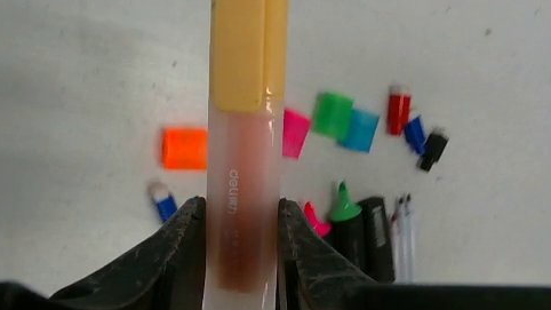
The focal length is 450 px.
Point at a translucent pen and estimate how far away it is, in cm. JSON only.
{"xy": [242, 225], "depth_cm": 13.6}
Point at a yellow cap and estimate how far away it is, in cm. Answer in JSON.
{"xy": [248, 31], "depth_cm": 12.9}
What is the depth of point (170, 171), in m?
0.29
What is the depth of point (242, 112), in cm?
13.2
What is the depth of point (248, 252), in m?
0.14
